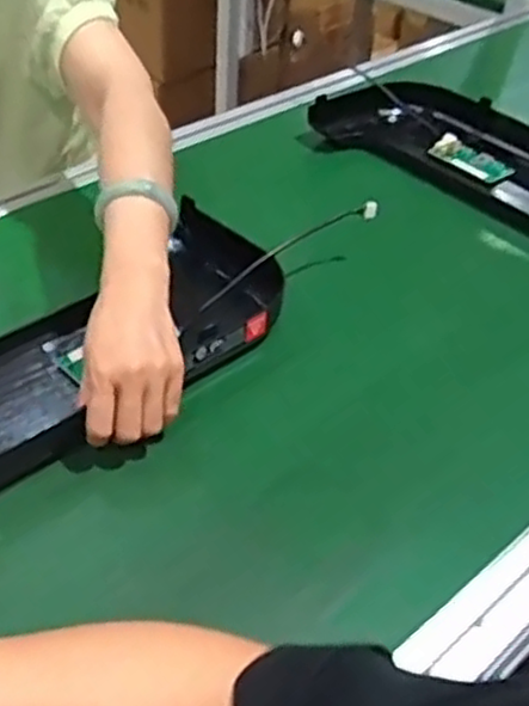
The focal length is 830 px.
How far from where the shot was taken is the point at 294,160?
100.4cm

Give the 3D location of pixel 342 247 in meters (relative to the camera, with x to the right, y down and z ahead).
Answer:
(0.094, -0.127, 1.025)

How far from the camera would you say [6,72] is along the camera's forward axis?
920mm

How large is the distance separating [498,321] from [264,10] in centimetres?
137.8

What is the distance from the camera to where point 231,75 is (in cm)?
216.2

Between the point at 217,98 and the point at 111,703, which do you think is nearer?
the point at 111,703

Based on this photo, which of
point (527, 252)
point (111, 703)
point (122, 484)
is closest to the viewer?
point (111, 703)

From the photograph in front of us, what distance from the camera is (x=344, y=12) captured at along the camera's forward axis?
8.394 ft

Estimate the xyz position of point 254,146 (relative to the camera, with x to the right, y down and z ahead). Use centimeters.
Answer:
(-1.2, -24.5, 100.5)

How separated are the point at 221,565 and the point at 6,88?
609 millimetres

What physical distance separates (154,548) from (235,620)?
0.272ft

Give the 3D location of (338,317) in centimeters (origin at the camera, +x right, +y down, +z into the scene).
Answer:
(9.5, -4.5, 107.9)

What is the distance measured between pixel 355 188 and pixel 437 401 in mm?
287

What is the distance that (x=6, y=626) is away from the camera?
1.770ft

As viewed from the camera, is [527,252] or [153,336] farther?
[527,252]

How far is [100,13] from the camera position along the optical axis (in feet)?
2.65

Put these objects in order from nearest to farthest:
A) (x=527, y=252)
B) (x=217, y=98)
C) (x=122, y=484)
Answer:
(x=122, y=484)
(x=527, y=252)
(x=217, y=98)

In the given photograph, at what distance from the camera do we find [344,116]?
3.601 ft

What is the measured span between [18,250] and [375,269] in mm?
428

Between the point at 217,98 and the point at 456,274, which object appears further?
the point at 217,98

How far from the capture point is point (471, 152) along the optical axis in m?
1.02

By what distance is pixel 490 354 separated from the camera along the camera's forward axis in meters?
0.97

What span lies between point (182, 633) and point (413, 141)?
0.78 m
